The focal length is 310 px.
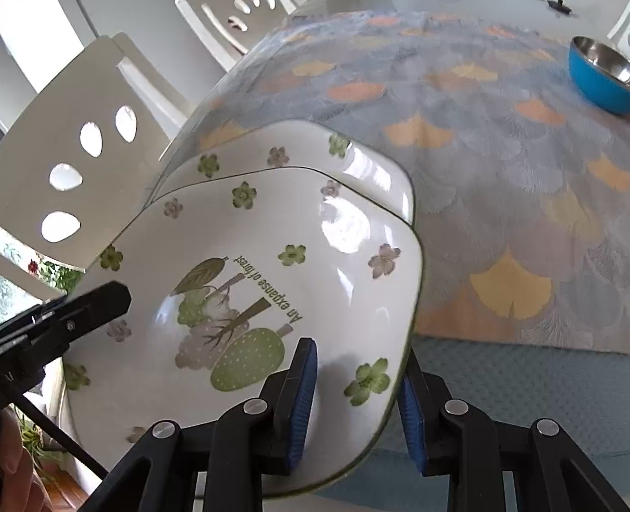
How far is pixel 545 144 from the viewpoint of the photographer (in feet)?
0.674

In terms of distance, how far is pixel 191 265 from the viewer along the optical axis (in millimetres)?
177

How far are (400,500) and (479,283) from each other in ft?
0.445

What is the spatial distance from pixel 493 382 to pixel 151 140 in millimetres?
496

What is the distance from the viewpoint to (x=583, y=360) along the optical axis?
125 millimetres

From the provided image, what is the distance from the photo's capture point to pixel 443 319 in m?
0.162

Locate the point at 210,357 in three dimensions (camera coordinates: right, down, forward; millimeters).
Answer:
(-55, 51, 146)

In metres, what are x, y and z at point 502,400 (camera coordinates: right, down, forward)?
(0.101, 0.079, 0.132)

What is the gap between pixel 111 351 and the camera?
0.473 feet

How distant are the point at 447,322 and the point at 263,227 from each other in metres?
0.119

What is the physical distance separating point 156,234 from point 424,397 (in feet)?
0.574

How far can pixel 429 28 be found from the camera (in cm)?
35.6

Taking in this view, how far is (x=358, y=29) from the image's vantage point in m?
0.386

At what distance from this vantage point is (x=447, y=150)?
221mm

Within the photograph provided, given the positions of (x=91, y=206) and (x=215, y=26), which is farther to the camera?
(x=215, y=26)

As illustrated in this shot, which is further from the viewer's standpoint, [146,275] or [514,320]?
[146,275]

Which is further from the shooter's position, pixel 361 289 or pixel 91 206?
pixel 91 206
